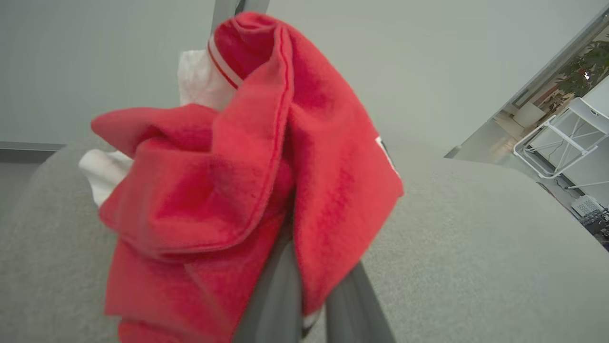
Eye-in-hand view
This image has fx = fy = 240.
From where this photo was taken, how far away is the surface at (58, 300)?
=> 115 millimeters
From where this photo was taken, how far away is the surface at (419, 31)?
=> 523 millimeters
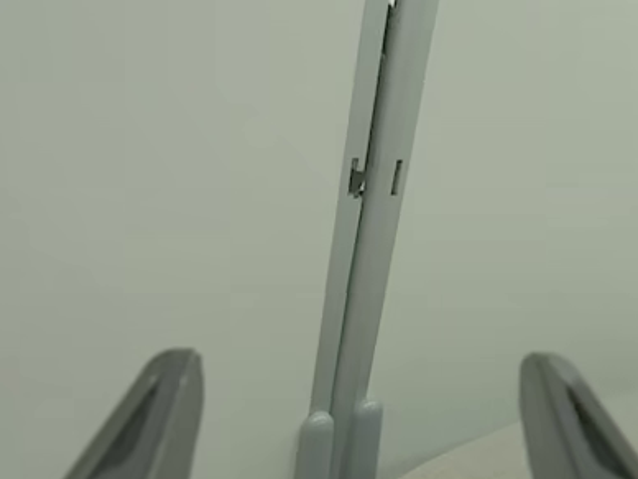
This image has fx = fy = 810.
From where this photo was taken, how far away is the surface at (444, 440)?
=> 976 millimeters
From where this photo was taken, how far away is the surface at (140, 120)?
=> 599 millimeters
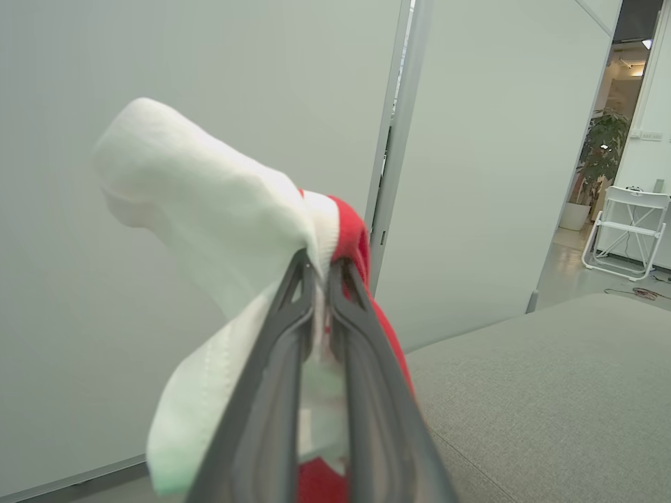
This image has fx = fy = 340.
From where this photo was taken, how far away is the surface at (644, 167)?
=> 3383 millimeters
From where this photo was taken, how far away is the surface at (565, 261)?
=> 3495 millimeters
